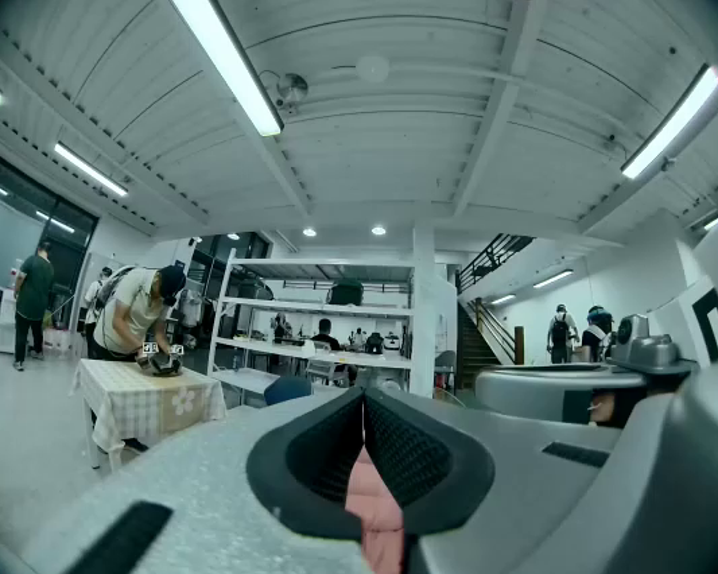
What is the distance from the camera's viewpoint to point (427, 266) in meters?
2.132

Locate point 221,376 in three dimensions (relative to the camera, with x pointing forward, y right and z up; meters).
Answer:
(1.696, -1.360, -0.892)

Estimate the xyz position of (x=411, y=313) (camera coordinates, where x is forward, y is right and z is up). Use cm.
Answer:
(160.1, 42.3, -21.2)

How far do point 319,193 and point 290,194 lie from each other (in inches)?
16.55

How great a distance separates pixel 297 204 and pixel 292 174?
15.35 inches

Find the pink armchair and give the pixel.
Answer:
[379,519]

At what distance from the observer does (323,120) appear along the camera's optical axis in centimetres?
142.7

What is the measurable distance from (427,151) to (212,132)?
2099mm

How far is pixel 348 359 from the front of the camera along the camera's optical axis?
158.3 cm

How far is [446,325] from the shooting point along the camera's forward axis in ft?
12.577

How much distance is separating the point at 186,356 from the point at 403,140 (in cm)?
558.9

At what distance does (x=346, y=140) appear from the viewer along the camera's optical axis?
163.9cm

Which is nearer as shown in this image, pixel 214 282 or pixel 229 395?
pixel 229 395

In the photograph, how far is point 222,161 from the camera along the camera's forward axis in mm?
1808

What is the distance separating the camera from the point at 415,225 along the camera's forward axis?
2.367m

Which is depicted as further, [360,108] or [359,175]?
[359,175]

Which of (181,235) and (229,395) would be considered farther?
(181,235)

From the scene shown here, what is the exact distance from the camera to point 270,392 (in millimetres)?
1499
